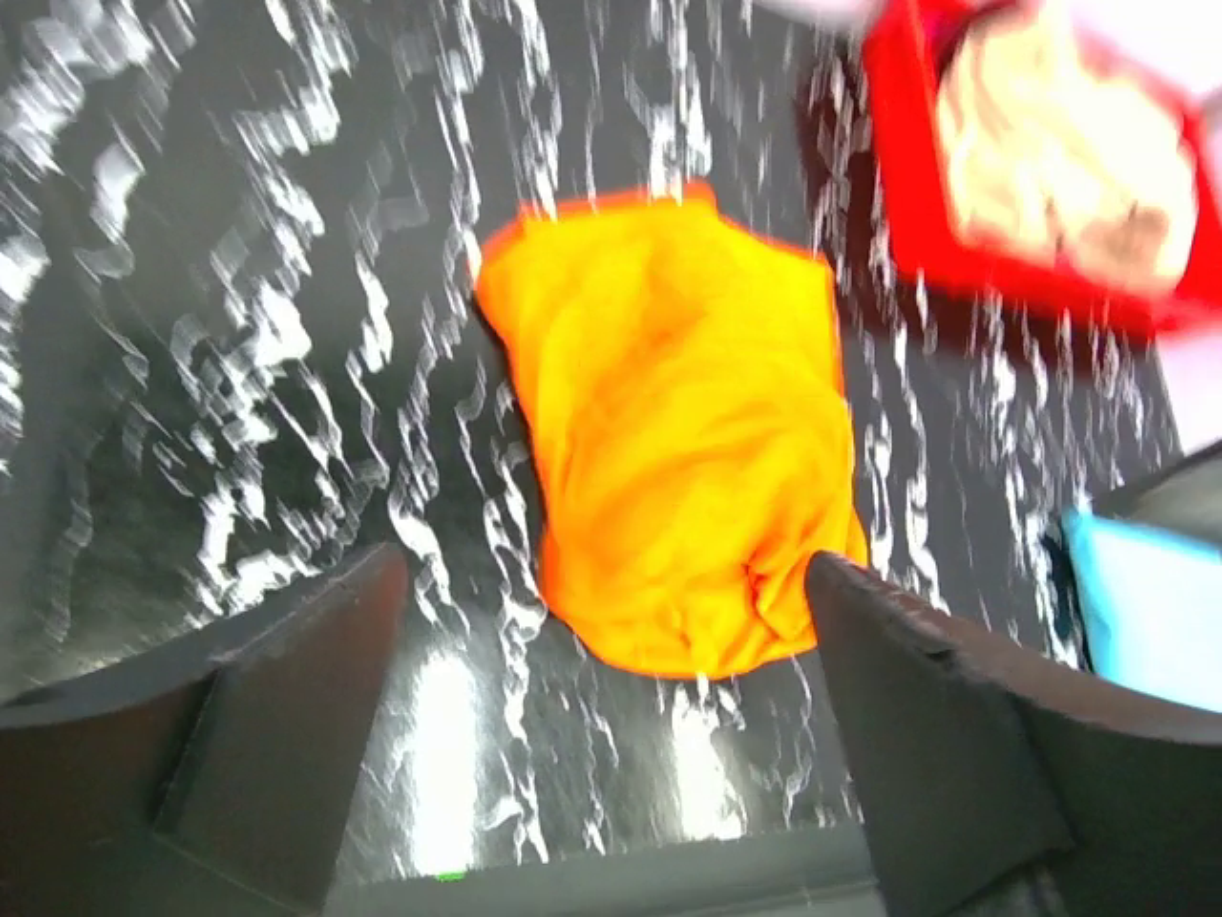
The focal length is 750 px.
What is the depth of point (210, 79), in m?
0.442
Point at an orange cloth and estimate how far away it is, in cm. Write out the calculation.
Pixel: (673, 342)
Opposite edges: (637, 195), (729, 674)
Apparent size = sqrt((729 - 637)^2 + (674 - 195)^2) = 488 px
Actual size: about 33.0 cm
Distance = focal length * actual size / apparent size = 750 * 33.0 / 488 = 50.7 cm
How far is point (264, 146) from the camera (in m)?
0.445
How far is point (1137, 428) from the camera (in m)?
0.748
